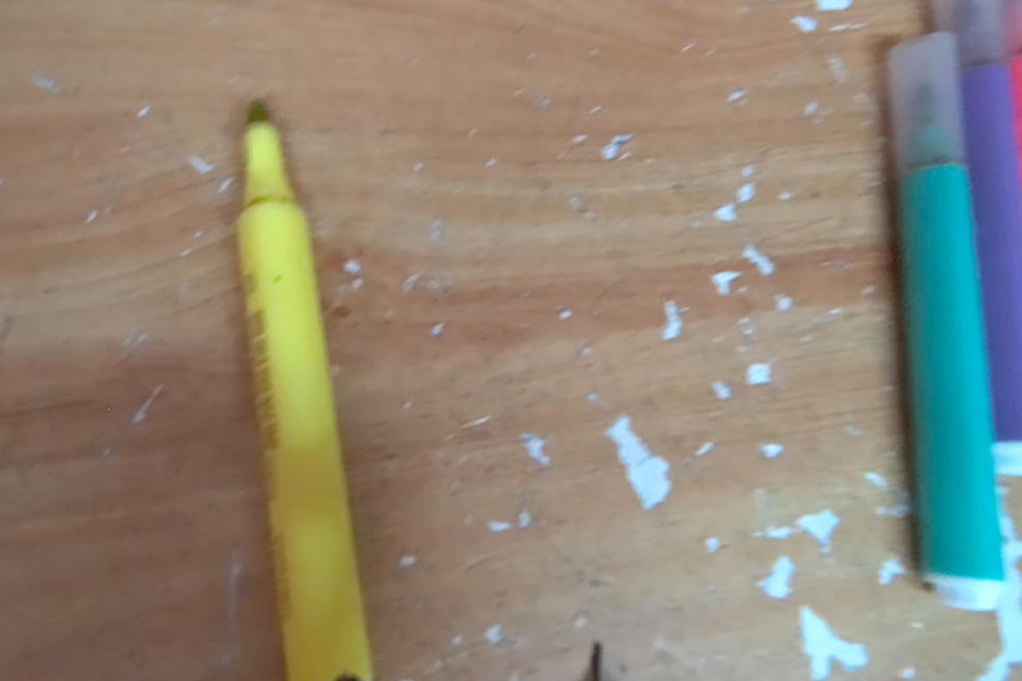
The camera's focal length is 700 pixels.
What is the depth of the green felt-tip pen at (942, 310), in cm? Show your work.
True size ≈ 13.5 cm
Edges: (923, 38), (964, 608)
Apparent size = sqrt((964 - 923)^2 + (608 - 38)^2) = 571 px
Depth = focal length * true size / apparent size = 700 * 13.5 / 571 = 16.5 cm
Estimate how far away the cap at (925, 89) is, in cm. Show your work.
True size ≈ 3.5 cm
Edges: (921, 38), (932, 165)
Apparent size = sqrt((932 - 921)^2 + (165 - 38)^2) = 127 px
Depth = focal length * true size / apparent size = 700 * 3.5 / 127 = 19.3 cm
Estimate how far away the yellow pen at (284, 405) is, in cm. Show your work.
True size ≈ 1.5 cm
Edges: (257, 409), (333, 398)
Apparent size = sqrt((333 - 257)^2 + (409 - 398)^2) = 77 px
Depth = focal length * true size / apparent size = 700 * 1.5 / 77 = 13.6 cm
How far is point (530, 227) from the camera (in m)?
0.17
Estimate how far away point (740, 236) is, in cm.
17.9
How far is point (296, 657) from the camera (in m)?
0.13
